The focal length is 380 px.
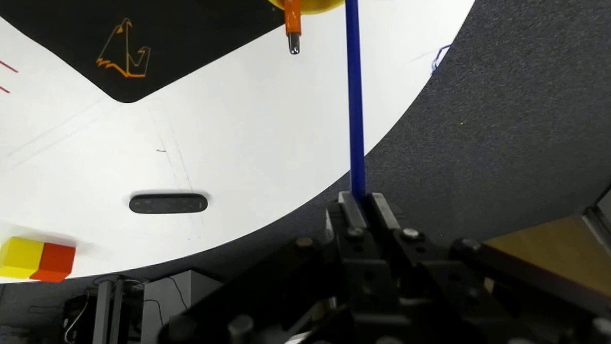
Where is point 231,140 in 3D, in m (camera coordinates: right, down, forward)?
(-0.098, -0.041, 0.503)

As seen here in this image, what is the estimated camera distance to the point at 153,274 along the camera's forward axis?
3300 millimetres

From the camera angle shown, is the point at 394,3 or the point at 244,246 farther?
the point at 244,246

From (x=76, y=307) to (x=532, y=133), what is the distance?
3.81 m

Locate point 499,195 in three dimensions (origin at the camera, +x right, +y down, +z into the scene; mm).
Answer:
(1342, 162, 2649)

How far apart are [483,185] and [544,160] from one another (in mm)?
368

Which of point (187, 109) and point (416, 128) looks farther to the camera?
point (416, 128)

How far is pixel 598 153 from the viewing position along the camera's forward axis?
2.37 metres

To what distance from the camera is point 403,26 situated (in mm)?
396

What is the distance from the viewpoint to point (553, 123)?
200.6 centimetres

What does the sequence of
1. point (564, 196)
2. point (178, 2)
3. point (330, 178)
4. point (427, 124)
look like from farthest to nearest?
point (564, 196) > point (427, 124) > point (330, 178) > point (178, 2)

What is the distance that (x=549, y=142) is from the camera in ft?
7.10

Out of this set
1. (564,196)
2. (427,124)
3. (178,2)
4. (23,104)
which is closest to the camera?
(178,2)

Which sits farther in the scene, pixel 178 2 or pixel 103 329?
pixel 103 329

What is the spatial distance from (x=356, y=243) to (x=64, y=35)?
35.6cm

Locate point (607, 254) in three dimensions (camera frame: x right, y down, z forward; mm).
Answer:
(2435, 666, 3105)

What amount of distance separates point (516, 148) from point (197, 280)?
2.67 meters

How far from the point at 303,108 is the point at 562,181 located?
2781 millimetres

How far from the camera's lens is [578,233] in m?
3.28

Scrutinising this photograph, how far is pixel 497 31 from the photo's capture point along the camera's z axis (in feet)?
4.67

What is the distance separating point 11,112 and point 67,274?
402 millimetres

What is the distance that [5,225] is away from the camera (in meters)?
0.60

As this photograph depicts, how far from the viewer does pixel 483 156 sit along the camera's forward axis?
2165 mm
